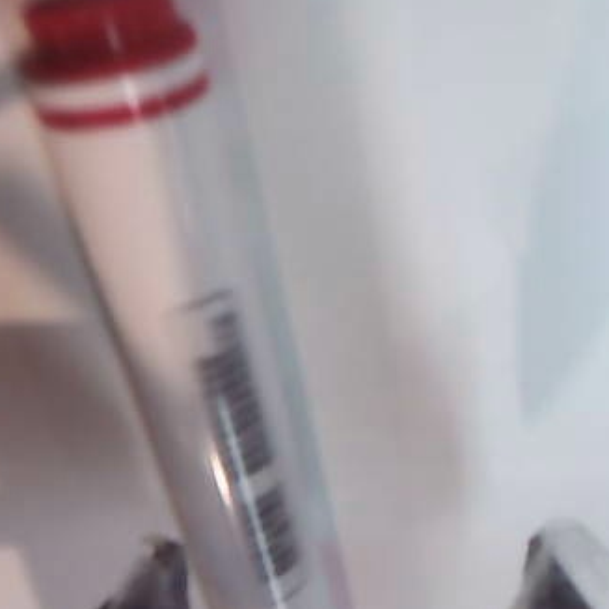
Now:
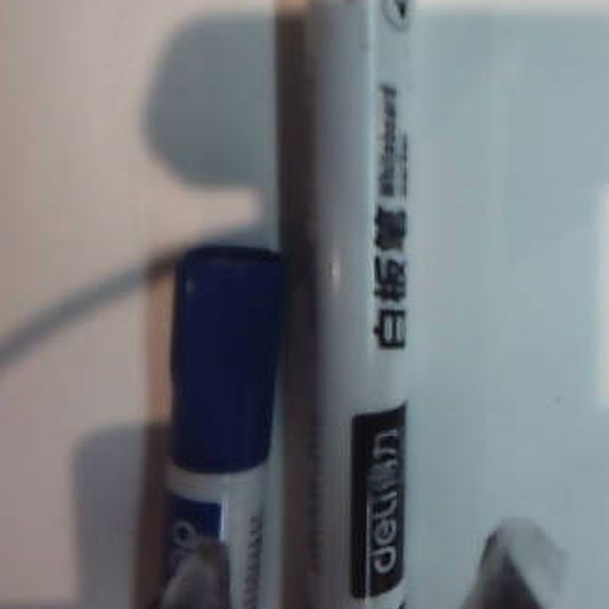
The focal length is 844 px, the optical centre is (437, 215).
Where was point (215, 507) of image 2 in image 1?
moved
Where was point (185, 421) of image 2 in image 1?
moved
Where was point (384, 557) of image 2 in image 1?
out of view
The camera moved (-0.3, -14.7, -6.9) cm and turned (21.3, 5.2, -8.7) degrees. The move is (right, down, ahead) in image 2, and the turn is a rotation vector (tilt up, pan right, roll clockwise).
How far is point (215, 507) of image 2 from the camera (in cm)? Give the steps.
Same point in image 1: it moved, so can't triangulate
Depth by eye ≈ 12.3 cm
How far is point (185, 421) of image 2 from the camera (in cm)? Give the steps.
Same point in image 1: it moved, so can't triangulate
Depth by eye ≈ 12.1 cm
